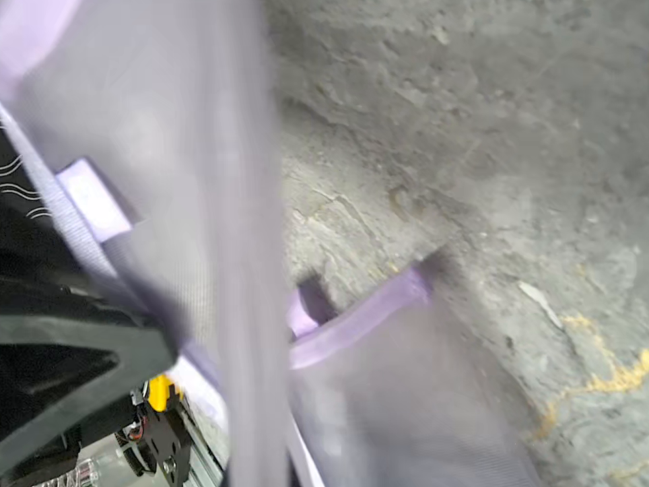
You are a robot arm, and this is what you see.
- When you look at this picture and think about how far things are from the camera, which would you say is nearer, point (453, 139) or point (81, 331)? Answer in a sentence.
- Checking point (453, 139) against point (81, 331), the one with less depth is point (81, 331).
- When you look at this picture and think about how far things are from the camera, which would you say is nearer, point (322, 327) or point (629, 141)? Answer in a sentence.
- Checking point (322, 327) against point (629, 141), the one with less depth is point (629, 141).
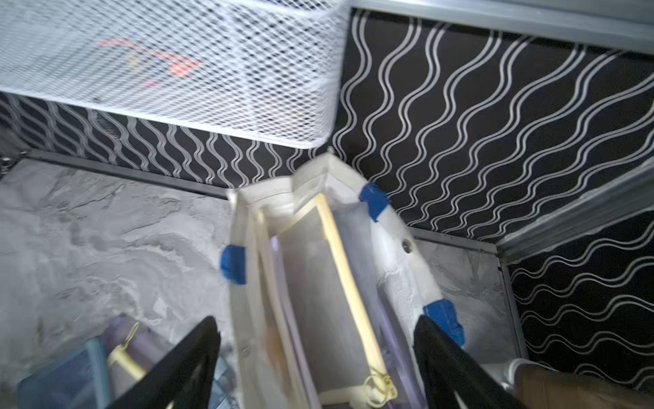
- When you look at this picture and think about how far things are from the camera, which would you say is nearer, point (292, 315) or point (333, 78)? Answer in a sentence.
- Checking point (292, 315) against point (333, 78), the one with less depth is point (333, 78).
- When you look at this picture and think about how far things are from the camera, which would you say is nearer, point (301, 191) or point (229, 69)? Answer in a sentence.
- Checking point (301, 191) against point (229, 69), the one with less depth is point (229, 69).
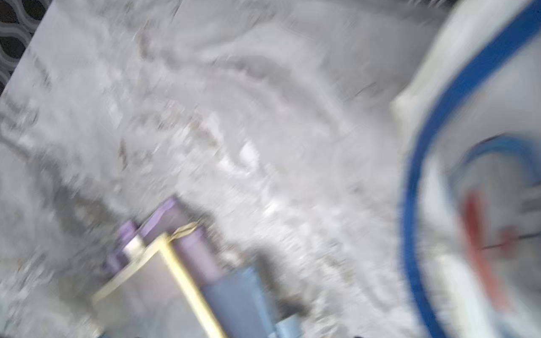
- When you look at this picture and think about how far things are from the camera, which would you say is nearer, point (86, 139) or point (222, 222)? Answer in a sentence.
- Checking point (86, 139) against point (222, 222), the one with less depth is point (222, 222).
